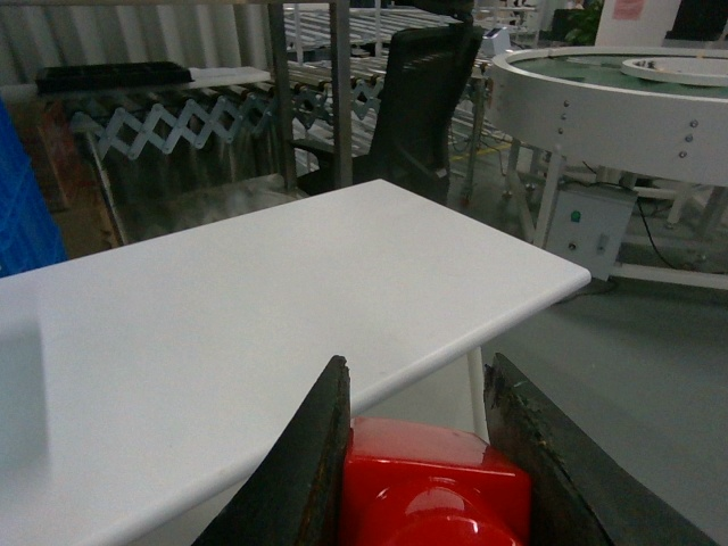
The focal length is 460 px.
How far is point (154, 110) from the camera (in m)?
1.538
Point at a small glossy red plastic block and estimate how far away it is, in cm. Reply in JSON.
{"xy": [423, 484], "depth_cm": 7.3}
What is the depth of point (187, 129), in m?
1.618
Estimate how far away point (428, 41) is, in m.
1.283
